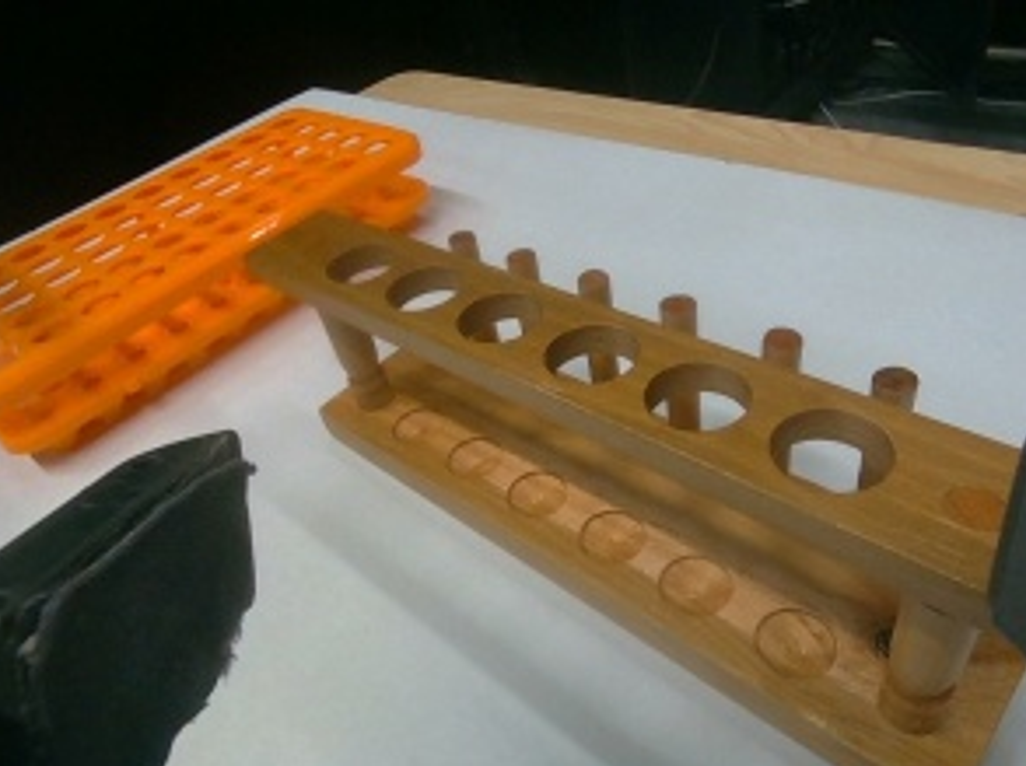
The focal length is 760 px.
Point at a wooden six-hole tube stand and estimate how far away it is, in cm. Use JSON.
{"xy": [600, 435], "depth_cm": 16.8}
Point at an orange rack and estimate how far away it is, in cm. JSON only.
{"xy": [124, 295], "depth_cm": 32.6}
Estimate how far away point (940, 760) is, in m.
0.167
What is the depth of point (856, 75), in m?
1.959
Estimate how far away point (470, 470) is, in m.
0.259
